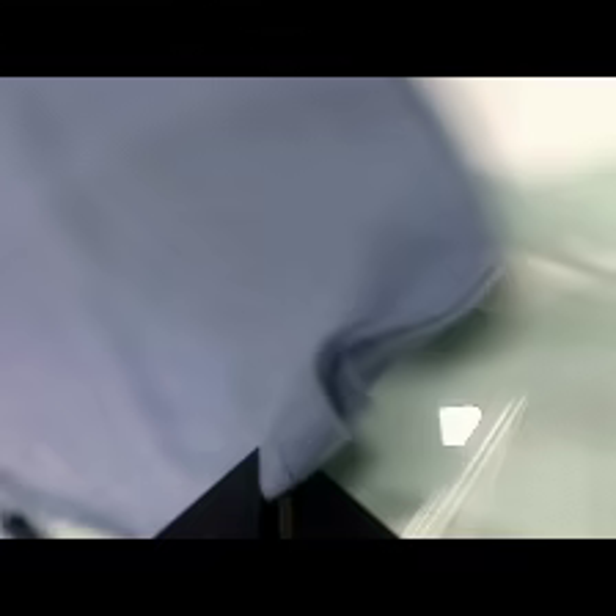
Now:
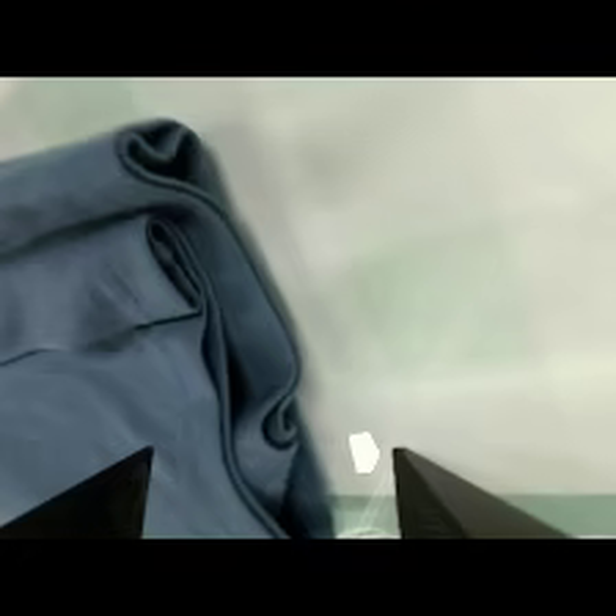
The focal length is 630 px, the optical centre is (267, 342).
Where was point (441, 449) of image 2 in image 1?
out of view
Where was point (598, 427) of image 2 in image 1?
out of view
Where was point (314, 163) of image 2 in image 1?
out of view
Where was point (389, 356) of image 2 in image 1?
out of view
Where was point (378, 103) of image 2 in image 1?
out of view
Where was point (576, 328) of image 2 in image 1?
out of view
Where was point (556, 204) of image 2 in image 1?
out of view
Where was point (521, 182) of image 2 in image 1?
out of view
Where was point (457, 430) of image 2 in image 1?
out of view
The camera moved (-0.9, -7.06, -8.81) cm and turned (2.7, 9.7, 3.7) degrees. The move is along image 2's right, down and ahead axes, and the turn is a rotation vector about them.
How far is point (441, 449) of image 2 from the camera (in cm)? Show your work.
Same point in image 1: out of view, so can't triangulate
Depth by eye ≈ 20.8 cm
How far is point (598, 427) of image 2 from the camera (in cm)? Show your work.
Same point in image 1: out of view, so can't triangulate
Depth by eye ≈ 17.8 cm
